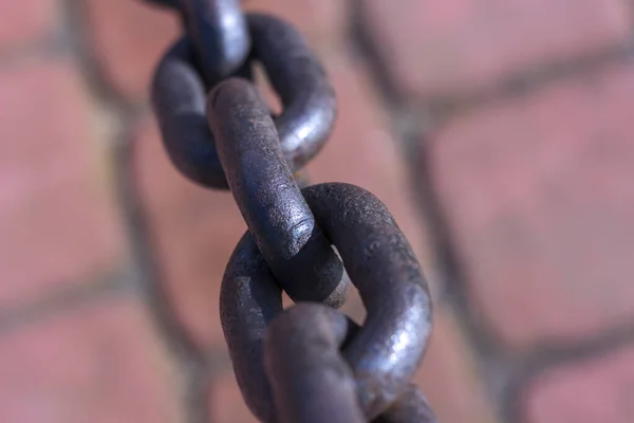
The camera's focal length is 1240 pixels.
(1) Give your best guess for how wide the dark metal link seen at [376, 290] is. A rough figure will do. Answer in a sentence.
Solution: A grasp on the dark metal link seen at [376, 290] requires a jaw opening of about 0.04 m.
